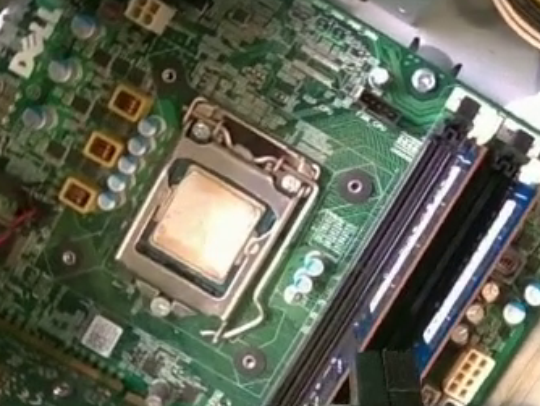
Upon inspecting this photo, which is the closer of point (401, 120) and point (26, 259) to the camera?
point (401, 120)

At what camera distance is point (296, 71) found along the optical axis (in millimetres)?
220

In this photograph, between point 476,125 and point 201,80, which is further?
point 201,80

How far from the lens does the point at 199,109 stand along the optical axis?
22.0cm

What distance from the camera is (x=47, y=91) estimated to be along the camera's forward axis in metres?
0.231

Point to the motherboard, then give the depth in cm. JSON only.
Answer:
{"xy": [25, 131], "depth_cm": 23.4}

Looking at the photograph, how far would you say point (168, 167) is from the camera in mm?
225

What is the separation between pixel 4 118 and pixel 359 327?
0.471ft

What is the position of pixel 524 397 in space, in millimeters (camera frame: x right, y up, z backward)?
(100, -76, -242)

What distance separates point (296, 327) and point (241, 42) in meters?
0.102

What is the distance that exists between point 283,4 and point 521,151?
3.66 inches

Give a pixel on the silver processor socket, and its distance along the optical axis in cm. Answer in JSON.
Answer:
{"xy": [206, 224], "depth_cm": 22.6}

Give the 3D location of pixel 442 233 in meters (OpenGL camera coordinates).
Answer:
(0.057, -0.010, -0.205)

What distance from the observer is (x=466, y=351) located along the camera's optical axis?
0.709ft

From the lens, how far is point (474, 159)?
0.198 metres

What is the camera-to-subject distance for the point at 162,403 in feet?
0.766

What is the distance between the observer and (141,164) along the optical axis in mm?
227

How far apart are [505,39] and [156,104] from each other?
12.5 centimetres
